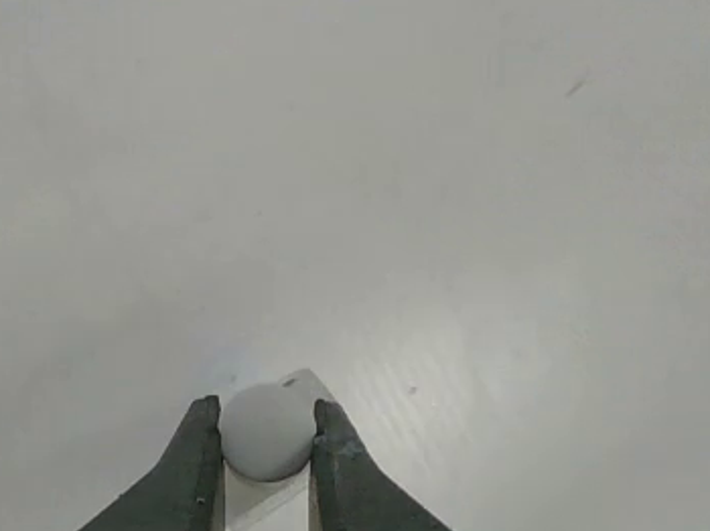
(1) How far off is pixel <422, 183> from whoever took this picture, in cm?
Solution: 38.0 centimeters.
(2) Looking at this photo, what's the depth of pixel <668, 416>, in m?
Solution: 0.371 meters.
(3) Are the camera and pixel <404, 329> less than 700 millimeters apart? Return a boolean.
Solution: True
